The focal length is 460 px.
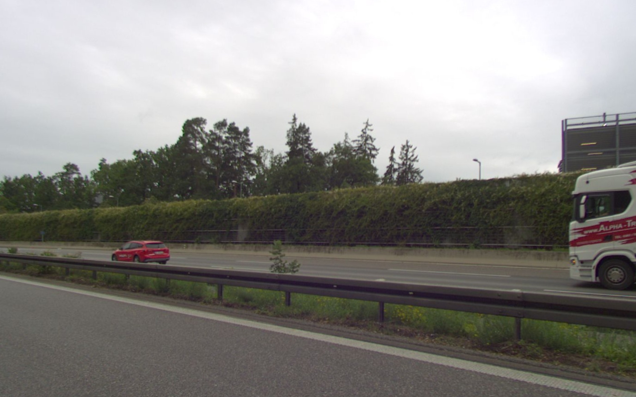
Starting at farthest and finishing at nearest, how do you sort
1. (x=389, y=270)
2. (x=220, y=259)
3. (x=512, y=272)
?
(x=220, y=259), (x=389, y=270), (x=512, y=272)

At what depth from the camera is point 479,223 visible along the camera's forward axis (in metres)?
26.9

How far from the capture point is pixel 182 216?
46719 mm

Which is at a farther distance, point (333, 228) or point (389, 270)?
point (333, 228)

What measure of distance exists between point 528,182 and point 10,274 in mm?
25257

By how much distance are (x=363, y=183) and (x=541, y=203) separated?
50.7 metres

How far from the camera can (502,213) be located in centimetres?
2654

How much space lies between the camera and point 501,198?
2614 cm

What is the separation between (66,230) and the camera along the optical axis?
63922 mm

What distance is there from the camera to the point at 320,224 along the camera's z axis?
114 ft

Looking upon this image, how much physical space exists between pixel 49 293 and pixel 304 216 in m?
24.7

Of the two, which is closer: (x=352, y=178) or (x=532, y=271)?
(x=532, y=271)

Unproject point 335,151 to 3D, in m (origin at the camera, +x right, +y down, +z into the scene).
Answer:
(3.00, -7.51, 76.65)

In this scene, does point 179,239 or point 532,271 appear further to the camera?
point 179,239

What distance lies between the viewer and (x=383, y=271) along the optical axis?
23.6 metres

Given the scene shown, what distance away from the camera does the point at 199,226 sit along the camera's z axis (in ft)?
149

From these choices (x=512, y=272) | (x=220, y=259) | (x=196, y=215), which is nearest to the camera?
(x=512, y=272)

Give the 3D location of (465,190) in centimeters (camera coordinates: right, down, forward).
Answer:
(895, -42, 2801)

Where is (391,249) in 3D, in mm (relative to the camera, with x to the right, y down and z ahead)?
(5020, 3371, 31048)

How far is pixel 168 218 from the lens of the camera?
4830 centimetres

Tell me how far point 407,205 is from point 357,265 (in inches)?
203

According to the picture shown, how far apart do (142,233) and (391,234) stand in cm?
3273

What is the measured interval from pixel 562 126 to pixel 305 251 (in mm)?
33453
